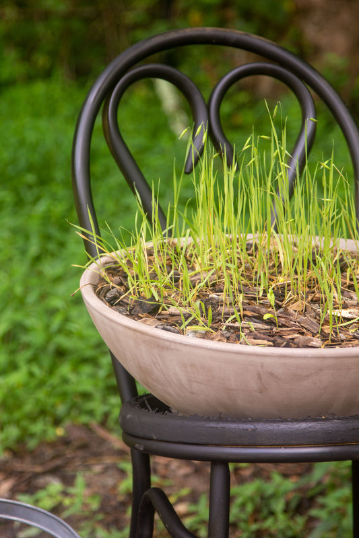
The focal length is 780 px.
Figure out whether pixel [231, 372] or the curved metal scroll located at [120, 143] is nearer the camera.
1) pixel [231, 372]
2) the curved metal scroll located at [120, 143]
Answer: 1
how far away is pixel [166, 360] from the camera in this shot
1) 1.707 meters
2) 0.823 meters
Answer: 2
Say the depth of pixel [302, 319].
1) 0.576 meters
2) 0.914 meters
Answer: 2
